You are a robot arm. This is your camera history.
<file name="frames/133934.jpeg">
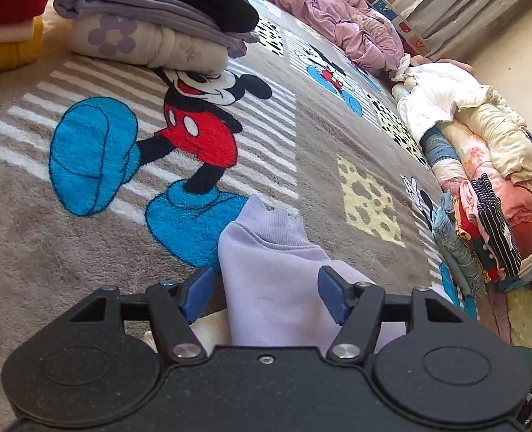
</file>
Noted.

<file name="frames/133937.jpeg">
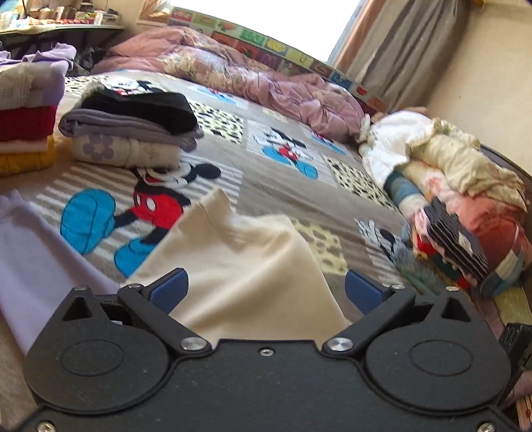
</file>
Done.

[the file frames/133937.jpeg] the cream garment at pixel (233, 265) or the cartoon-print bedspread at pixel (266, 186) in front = cream garment
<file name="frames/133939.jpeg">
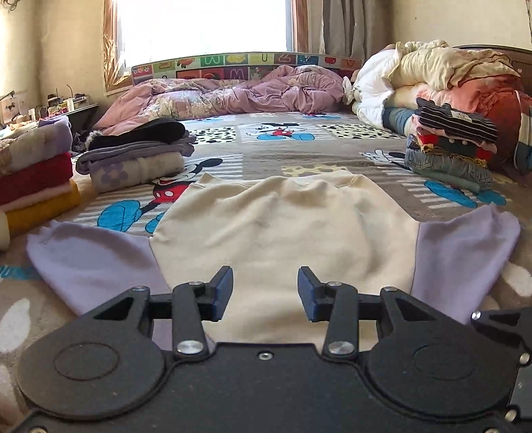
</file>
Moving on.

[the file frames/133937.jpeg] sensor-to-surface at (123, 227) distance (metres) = 0.29
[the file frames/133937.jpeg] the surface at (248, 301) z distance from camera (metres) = 0.26
